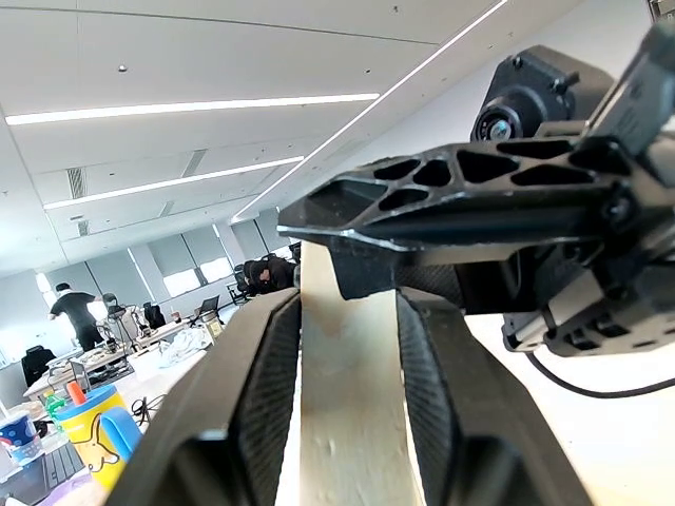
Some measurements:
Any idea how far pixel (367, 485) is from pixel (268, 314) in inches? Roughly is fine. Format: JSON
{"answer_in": 2}
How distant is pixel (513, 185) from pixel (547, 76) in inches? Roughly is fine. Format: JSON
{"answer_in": 4}
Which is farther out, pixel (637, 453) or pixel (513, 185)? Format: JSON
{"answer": "pixel (637, 453)"}
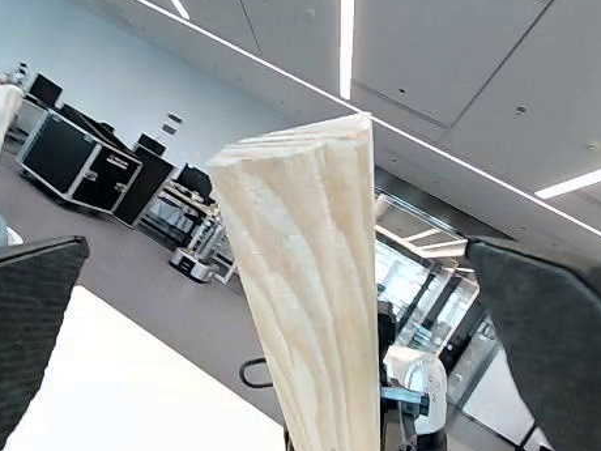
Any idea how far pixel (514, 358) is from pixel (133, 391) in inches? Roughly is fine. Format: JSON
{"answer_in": 25}
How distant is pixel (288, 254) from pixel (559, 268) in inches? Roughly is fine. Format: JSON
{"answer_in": 3}
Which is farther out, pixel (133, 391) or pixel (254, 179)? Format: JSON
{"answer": "pixel (133, 391)"}
